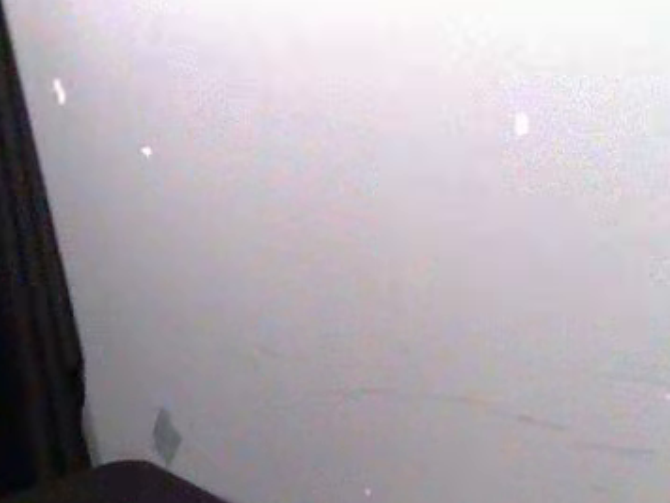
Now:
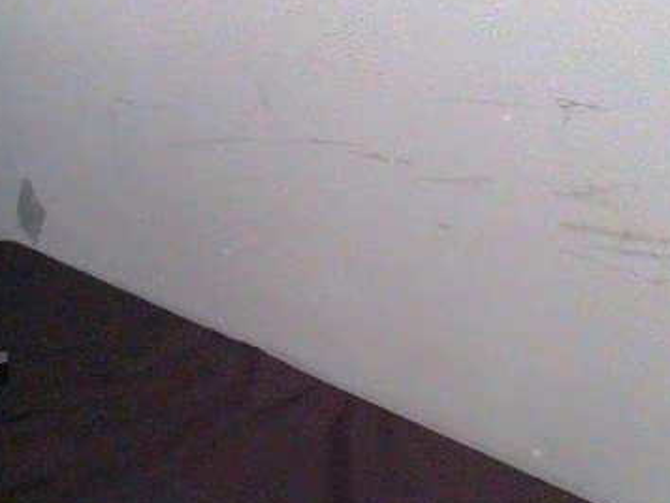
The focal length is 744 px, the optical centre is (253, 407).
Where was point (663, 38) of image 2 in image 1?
out of view
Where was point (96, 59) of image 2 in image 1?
[241, 313]
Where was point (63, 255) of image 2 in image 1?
[195, 478]
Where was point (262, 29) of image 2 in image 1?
[409, 301]
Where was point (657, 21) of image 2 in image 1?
out of view
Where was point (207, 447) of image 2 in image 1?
out of view
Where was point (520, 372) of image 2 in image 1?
out of view
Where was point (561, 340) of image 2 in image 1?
out of view
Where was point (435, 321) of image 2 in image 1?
out of view
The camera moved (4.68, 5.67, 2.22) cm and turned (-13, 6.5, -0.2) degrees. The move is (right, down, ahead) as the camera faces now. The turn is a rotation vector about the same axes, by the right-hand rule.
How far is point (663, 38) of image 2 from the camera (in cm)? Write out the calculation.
In image 1: out of view, so can't triangulate
Depth by eye: about 32.9 cm
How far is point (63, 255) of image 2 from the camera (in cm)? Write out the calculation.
In image 1: (195, 478)
Lens distortion: small
With the camera's turn undone = (195, 478) rotated by (13, -6.5, 0.2) degrees = (108, 308)
Shift in y = 308 - 255 = 53 px
Pixels from centre = 308 - 407 = -99 px
Depth = (focal length * move down - pixels from centre * move ahead) / shift = (744 * 5.67 - (-99) * 2.22) / 53 = (4218.48 - (-219.78)) / 53 = 4438.26 / 53 = 83.7 cm
